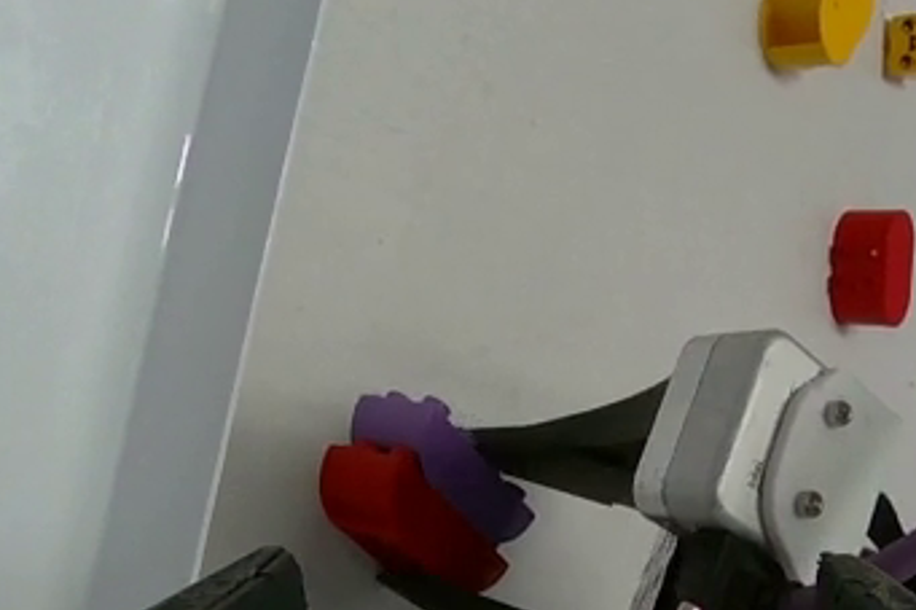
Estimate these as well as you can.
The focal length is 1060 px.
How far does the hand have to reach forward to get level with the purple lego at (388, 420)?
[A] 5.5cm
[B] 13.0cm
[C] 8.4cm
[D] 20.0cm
B
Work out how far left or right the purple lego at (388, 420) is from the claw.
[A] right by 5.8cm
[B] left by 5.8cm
B
